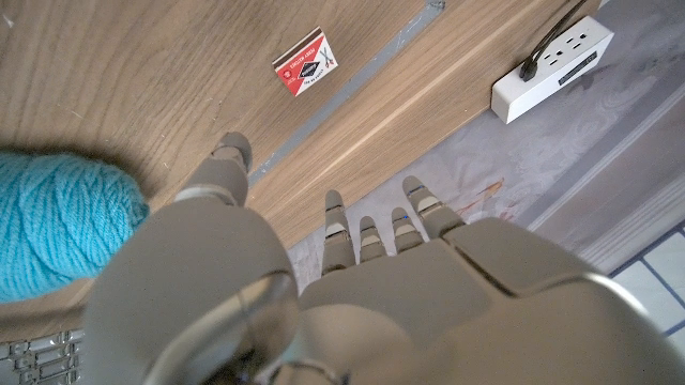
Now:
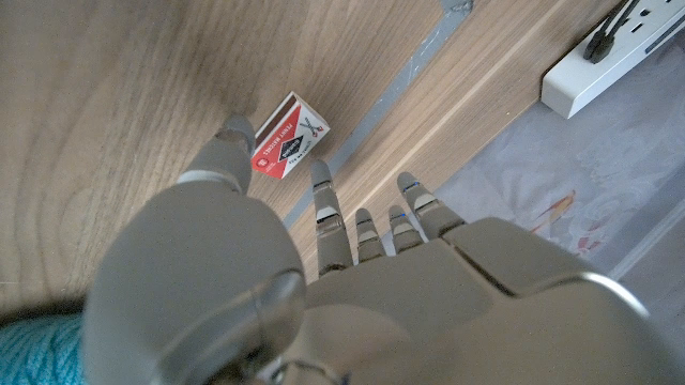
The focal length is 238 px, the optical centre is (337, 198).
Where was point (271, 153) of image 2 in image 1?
[295, 68]
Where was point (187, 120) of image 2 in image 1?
[248, 21]
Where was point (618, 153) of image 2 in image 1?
[534, 153]
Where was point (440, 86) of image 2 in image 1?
[418, 63]
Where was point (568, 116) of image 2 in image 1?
[507, 121]
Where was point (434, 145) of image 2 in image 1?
[407, 118]
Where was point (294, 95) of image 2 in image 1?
[320, 29]
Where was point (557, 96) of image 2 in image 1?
[500, 104]
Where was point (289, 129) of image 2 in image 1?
[311, 53]
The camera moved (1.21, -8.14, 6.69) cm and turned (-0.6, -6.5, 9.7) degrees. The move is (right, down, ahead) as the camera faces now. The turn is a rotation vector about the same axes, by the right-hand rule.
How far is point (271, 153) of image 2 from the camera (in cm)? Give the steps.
Match in image 1: (295, 68)
Lens distortion: small, but non-square pixels can throw off triangulation
Depth ≈ 16.1 cm
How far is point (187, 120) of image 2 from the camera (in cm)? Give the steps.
Match in image 1: (248, 21)
Lens distortion: small, but non-square pixels can throw off triangulation
Depth ≈ 13.3 cm
